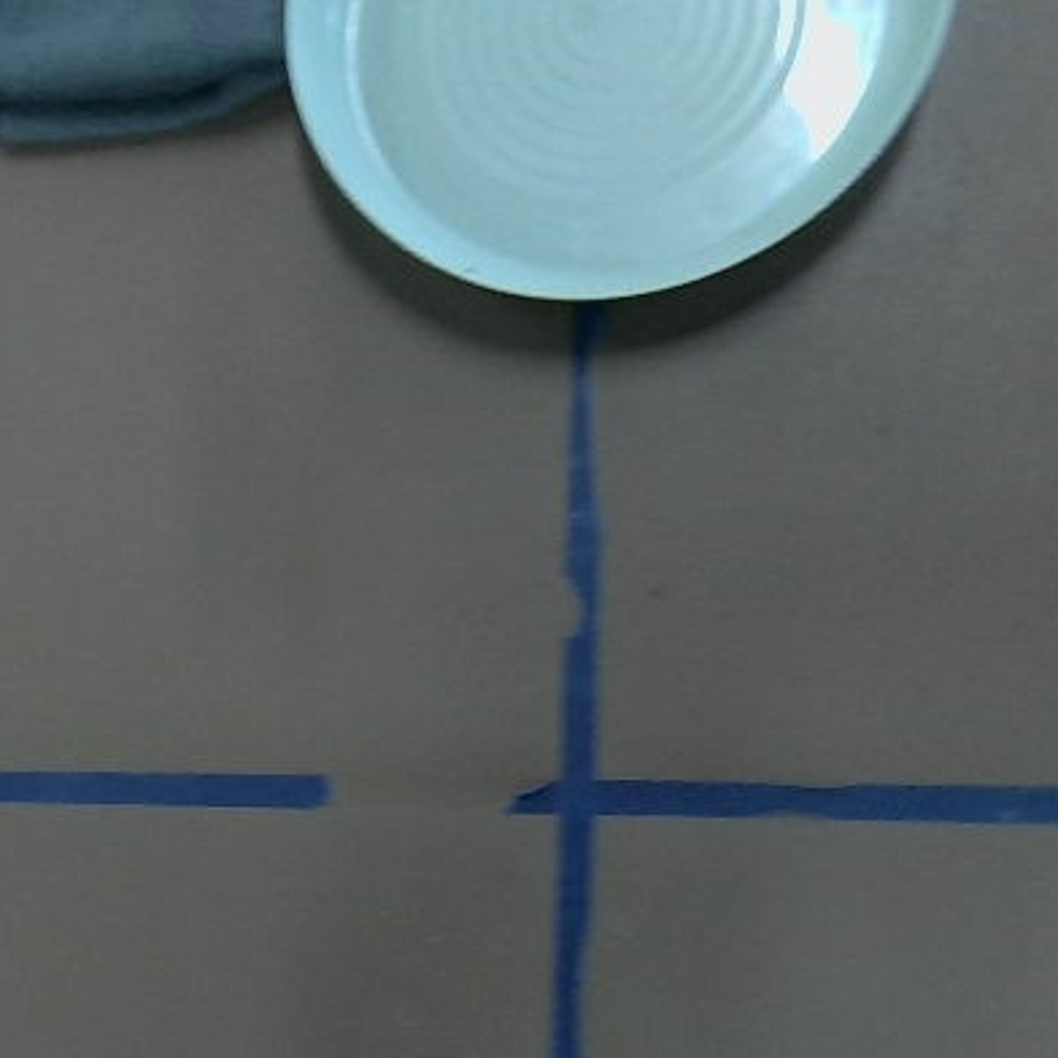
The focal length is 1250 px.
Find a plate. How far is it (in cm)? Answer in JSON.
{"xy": [568, 149], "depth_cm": 36.4}
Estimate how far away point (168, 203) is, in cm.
39.4
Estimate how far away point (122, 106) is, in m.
0.393
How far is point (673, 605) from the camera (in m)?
0.352
